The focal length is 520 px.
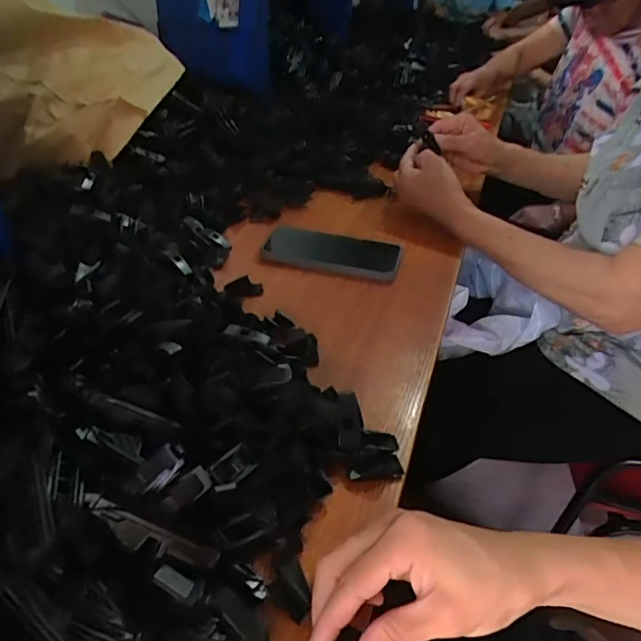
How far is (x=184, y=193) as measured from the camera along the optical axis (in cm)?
70.9

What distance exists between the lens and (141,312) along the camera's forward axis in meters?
0.416

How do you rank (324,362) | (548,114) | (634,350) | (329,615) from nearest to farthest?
(329,615)
(324,362)
(634,350)
(548,114)

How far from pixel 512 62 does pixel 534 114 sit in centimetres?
52.9

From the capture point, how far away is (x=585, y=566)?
281 millimetres

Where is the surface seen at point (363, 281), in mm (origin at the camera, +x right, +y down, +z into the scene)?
(48, -44, 591)

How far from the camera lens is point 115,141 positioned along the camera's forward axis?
683 mm

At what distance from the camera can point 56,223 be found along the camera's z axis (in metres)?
0.518

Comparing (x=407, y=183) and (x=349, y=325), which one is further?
(x=407, y=183)

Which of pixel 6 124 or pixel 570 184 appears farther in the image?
pixel 570 184

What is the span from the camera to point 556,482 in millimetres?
824

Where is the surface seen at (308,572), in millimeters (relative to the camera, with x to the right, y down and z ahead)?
(-7, 153, 315)

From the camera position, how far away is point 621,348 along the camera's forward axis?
0.627 meters

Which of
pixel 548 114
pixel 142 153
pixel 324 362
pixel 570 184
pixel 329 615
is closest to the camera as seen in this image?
pixel 329 615

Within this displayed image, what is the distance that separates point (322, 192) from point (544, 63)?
1.310 meters

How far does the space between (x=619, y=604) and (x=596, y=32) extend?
59.37 inches

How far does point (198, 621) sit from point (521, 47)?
1.763 m

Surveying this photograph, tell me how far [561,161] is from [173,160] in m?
0.613

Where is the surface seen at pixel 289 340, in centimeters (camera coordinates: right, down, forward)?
(-2.9, 1.9, 47.9)

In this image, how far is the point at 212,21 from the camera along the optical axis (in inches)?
47.39

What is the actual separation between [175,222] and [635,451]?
0.640 metres

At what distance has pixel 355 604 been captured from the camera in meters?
0.261
